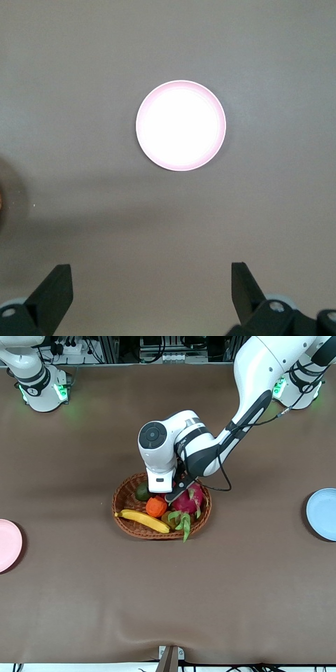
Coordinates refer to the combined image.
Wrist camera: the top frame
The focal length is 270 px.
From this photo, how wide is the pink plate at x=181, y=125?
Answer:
My estimate is 19.5 centimeters.
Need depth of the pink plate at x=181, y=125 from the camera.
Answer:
It's roughly 59.9 centimeters from the lens.
